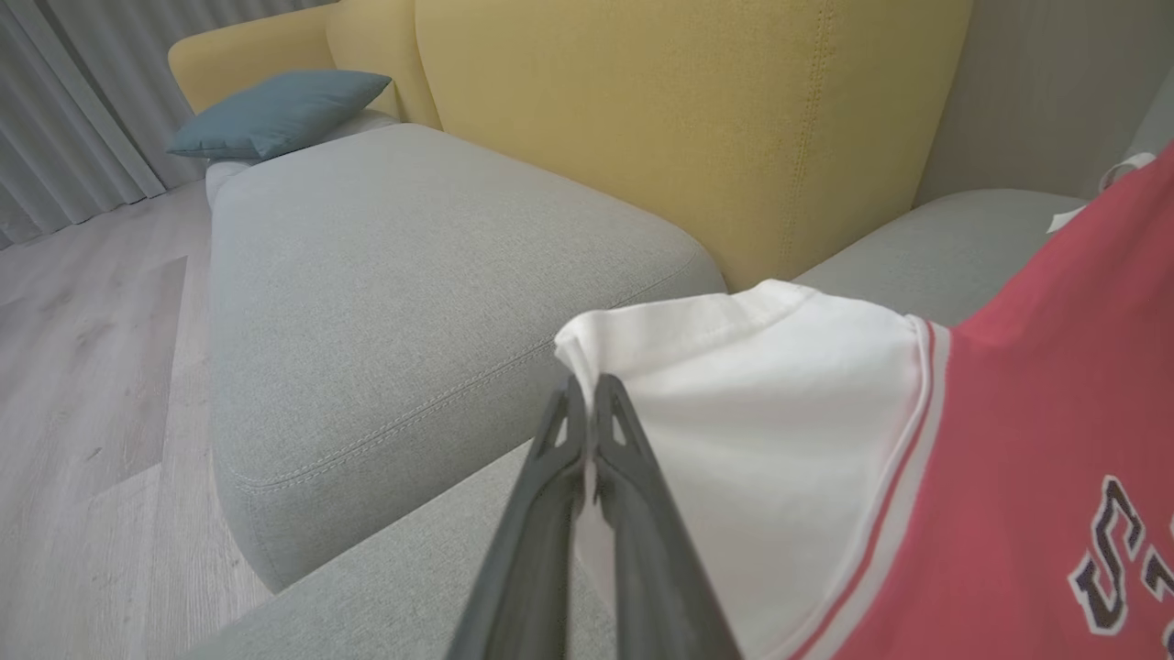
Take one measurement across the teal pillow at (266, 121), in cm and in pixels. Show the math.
True span ~ 55.4 cm
Endpoints: (190, 156), (372, 74)
Span in pixels = sqrt((372 - 190)**2 + (156 - 74)**2) = 200 px
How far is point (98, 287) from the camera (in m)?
1.555
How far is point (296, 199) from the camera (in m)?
0.758
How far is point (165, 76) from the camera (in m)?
2.323
